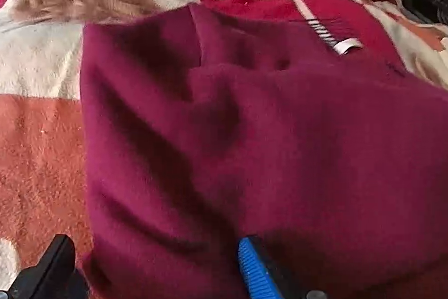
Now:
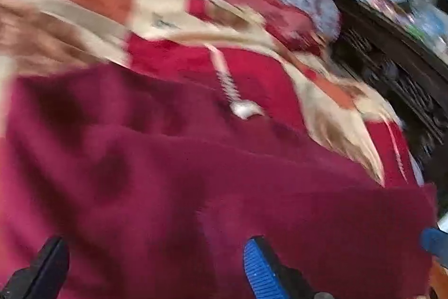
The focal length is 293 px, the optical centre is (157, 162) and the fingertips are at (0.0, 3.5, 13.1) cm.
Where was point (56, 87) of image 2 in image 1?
[142, 32]
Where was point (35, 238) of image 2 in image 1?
[137, 203]
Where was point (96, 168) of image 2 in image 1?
[204, 114]
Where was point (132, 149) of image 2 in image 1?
[245, 87]
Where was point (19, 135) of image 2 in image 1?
[107, 87]
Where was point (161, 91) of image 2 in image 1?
[259, 31]
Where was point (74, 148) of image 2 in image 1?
[174, 95]
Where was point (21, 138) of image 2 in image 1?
[110, 90]
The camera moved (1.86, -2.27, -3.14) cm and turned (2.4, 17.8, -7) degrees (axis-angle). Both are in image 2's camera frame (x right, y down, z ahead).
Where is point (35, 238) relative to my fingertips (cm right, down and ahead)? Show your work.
Match in image 1: (137, 203)
Lens distortion: too large to triangulate
Depth by eye: about 14.7 cm
Right of the camera: about -6.7 cm
Down from the camera: about 4.2 cm
From the fingertips = (right, down, depth) - fingertips = (-6.7, 4.2, 14.7) - (0.0, 3.5, 13.1) = (-6.7, 0.7, 1.6) cm
If I closed now, would that point be between the fingertips? no
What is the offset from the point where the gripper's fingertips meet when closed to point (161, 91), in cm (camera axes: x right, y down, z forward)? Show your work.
Match in image 1: (259, 31)
Lens distortion: too large to triangulate
Depth by eye: about 23.6 cm
Right of the camera = (x - centre x) * depth / focal length = (161 - 157) * 23.6 / 293 = 0.3 cm
Down from the camera = (y - centre y) * depth / focal length = (91 - 162) * 23.6 / 293 = -5.7 cm
From the fingertips = (right, down, depth) - fingertips = (0.3, -5.7, 23.6) - (0.0, 3.5, 13.1) = (0.3, -9.2, 10.5) cm
If I closed now, would that point be between the fingertips? no
